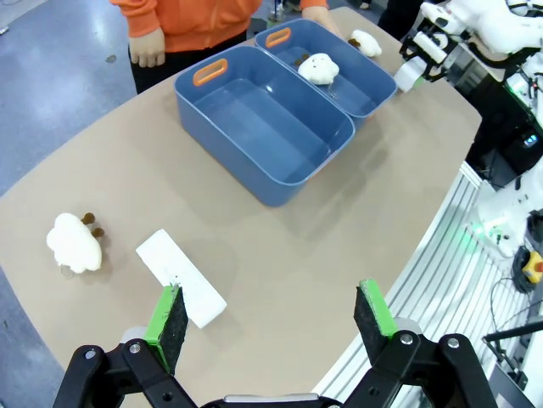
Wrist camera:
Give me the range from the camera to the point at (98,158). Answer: 0.477 m
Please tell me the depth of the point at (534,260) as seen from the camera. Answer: 0.707 m
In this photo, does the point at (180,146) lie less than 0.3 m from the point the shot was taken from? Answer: no
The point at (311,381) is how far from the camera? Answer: 0.408 m
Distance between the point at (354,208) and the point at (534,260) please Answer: 0.723 m
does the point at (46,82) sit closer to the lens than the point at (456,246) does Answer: no
